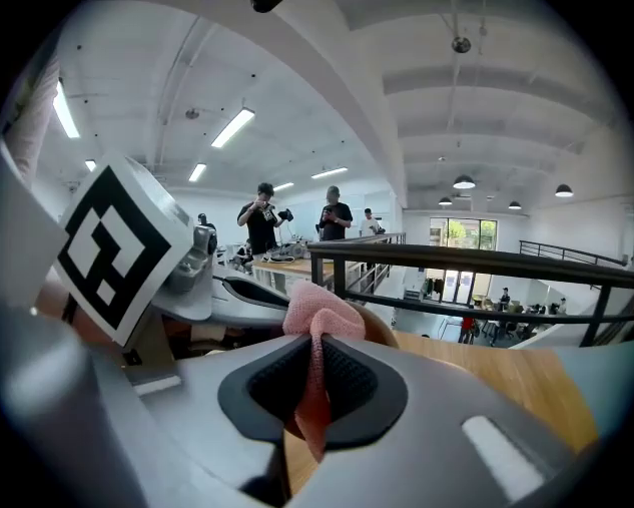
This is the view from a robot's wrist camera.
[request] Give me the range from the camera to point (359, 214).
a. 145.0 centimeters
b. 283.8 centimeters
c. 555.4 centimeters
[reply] c. 555.4 centimeters
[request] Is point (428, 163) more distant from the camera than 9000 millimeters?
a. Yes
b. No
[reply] b. No
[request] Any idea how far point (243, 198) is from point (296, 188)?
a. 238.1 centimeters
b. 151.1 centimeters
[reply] a. 238.1 centimeters
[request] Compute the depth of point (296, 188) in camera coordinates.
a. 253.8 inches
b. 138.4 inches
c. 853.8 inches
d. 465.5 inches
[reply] a. 253.8 inches
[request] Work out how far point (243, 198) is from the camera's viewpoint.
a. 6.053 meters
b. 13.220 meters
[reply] a. 6.053 meters
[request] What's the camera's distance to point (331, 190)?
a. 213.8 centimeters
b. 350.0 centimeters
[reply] a. 213.8 centimeters
